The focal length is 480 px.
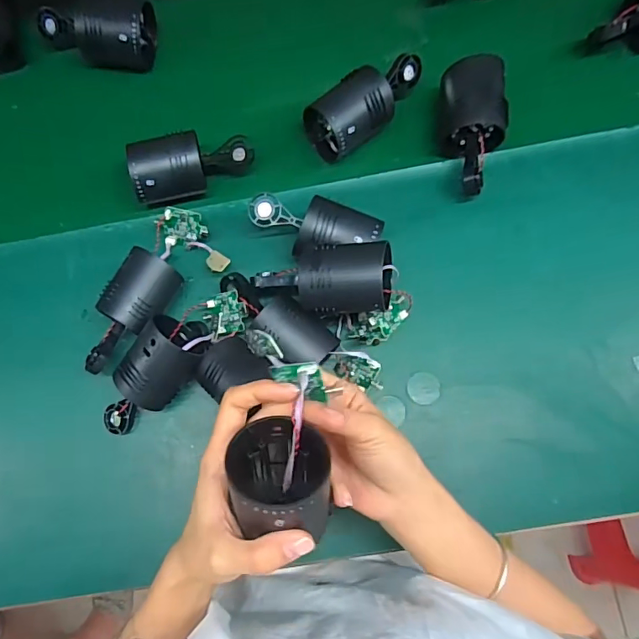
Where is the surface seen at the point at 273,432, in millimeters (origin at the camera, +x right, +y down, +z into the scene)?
(-28, 65, 262)

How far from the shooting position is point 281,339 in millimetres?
390

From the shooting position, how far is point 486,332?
47.1cm

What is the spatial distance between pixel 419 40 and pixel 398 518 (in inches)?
19.25

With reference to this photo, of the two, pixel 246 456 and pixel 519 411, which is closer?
pixel 246 456

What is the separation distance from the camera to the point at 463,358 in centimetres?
46.3

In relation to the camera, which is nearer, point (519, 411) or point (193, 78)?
point (519, 411)

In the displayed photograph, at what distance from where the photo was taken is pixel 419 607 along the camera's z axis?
0.957 ft

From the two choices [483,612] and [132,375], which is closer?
[483,612]

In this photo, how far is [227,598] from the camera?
367mm

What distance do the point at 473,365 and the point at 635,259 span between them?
0.176 m

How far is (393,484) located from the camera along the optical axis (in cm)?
30.8

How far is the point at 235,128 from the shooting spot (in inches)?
42.60

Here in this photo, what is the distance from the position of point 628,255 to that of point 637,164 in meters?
0.096

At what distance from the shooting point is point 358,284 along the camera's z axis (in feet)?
1.236

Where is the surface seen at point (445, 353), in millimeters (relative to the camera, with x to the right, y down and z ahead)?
(109, 36, 461)

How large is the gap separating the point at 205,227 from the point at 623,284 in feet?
1.265

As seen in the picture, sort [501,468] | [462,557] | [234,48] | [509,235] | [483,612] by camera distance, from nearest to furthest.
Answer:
[483,612] < [462,557] < [501,468] < [509,235] < [234,48]

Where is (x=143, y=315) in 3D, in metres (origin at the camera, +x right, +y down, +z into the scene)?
(-0.152, -0.002, 0.393)

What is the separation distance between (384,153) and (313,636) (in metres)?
0.435

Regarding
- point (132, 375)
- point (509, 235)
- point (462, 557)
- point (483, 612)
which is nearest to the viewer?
point (483, 612)

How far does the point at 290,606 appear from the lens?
0.329 m

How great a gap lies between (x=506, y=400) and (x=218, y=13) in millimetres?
917
